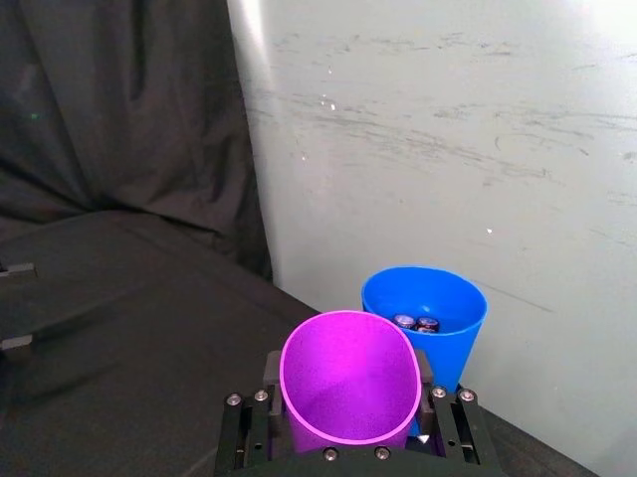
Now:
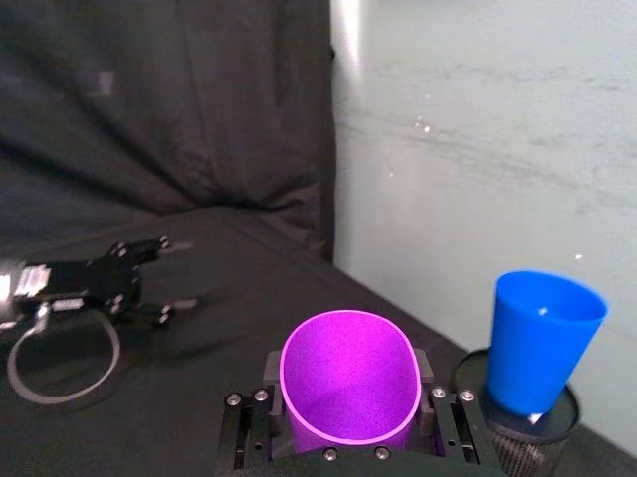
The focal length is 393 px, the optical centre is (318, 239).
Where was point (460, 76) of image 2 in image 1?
[359, 47]
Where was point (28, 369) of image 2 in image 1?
out of view
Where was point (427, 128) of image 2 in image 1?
[333, 106]
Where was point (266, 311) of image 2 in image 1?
[154, 327]
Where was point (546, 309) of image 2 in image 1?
[431, 308]
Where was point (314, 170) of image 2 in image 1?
[217, 160]
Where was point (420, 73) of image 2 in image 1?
[320, 46]
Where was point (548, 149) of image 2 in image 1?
[451, 121]
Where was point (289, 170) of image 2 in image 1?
[189, 162]
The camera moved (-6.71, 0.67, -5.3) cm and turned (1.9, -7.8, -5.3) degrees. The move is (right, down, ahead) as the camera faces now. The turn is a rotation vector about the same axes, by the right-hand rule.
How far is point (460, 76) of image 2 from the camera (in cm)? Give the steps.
Match in image 1: (359, 47)
Lens distortion: small
Corrected for the turn = (359, 47) rotated by (-1.9, 7.8, 5.3) degrees = (430, 65)
Disparity in x = 430 - 460 = -30 px
Pixels from centre = 430 - 318 = 112 px
Depth = (focal length × move right - pixels from centre × move ahead) / disparity = (393 × (-6.71) - 112 × (-5.3)) / (-30) = (-2637.03 - (-593.6)) / (-30) = -2043.43 / (-30) = 68.1 cm
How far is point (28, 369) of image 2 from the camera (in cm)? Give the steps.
Match in image 1: out of view, so can't triangulate
Depth ≈ 41.8 cm
